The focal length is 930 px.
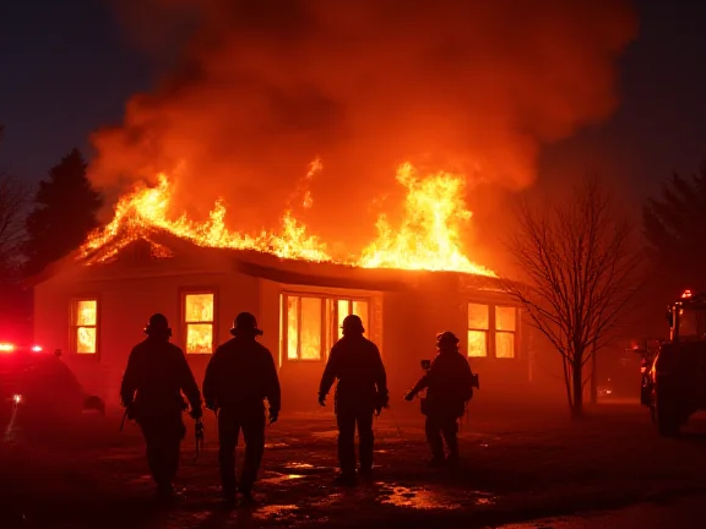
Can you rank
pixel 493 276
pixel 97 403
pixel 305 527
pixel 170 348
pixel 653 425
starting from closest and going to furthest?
pixel 305 527
pixel 170 348
pixel 97 403
pixel 653 425
pixel 493 276

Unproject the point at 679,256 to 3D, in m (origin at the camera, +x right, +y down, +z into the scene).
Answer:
(13.85, -0.34, 40.49)

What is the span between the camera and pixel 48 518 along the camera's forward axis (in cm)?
732

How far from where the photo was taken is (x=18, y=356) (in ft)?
38.2

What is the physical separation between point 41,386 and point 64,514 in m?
4.23

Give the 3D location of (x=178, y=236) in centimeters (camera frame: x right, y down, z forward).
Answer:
(-375, -59, 1989)

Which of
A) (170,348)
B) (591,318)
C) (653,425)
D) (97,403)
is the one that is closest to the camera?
(170,348)

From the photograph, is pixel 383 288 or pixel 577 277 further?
pixel 383 288

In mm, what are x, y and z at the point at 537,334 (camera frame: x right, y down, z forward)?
(5287, 2024, 27179)

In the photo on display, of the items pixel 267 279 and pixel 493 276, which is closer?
pixel 267 279

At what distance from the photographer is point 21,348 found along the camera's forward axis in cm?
1188

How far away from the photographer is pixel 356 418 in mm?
9939

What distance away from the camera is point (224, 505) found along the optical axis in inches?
320

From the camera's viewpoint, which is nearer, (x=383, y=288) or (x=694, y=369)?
(x=694, y=369)

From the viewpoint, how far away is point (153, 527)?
711 centimetres

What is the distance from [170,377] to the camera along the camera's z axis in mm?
8436

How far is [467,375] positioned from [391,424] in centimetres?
637

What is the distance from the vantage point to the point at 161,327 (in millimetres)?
8623

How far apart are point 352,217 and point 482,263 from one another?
4.46 meters

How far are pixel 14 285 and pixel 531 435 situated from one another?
26.4 m

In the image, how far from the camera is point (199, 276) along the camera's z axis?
19.9 m

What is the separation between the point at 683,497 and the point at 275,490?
153 inches

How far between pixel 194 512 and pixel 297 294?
13.0m
